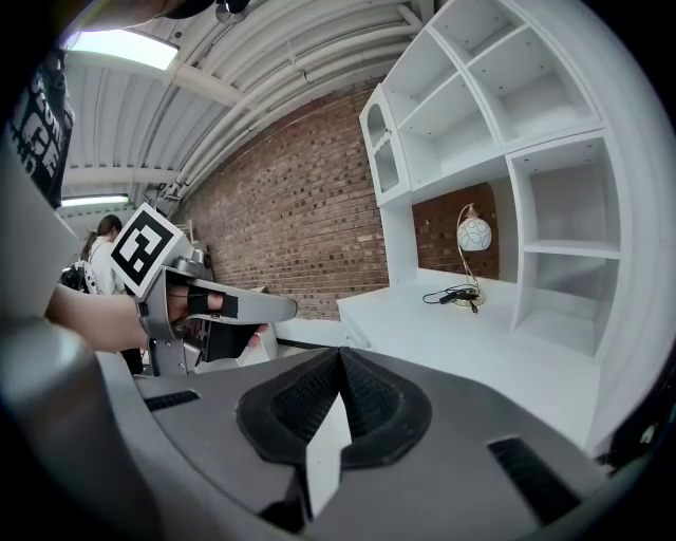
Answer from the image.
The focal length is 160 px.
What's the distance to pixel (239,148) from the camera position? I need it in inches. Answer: Pixel (239,148) sits about 64.2 in away.
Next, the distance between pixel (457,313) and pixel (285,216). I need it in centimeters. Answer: I'd say 156.1 cm.
